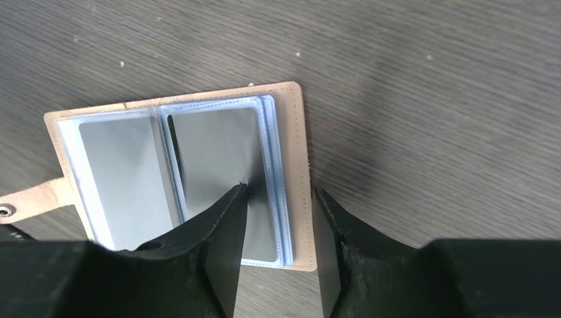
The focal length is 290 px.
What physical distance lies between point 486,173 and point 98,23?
0.701 ft

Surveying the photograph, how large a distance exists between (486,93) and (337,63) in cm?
6.2

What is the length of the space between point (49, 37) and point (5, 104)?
0.07 metres

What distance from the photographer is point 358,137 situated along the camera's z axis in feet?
0.45

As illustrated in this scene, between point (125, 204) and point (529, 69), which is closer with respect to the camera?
point (529, 69)

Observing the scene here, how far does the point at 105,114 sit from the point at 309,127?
11.9cm

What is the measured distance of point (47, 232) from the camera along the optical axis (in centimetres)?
23.4

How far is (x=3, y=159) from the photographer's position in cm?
22.5

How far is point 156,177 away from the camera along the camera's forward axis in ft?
0.56

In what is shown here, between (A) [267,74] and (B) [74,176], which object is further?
(B) [74,176]

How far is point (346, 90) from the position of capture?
133 mm

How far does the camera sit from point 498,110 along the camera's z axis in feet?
0.38

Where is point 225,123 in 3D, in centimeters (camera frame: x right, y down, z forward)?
(-2.8, -1.8, 14.7)

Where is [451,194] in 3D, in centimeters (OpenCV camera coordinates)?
(7.8, 1.6, 13.1)

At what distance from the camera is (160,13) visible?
150 mm

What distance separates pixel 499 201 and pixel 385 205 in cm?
4.8

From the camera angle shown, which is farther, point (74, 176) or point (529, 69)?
point (74, 176)

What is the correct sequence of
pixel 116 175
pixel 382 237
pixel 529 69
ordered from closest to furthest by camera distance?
1. pixel 382 237
2. pixel 529 69
3. pixel 116 175

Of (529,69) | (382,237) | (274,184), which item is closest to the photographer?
(382,237)

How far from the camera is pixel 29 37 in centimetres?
18.2

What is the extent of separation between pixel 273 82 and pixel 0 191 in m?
0.25

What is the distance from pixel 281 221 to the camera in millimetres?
157

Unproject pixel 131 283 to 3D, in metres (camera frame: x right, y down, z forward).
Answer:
(-0.022, 0.019, 0.043)
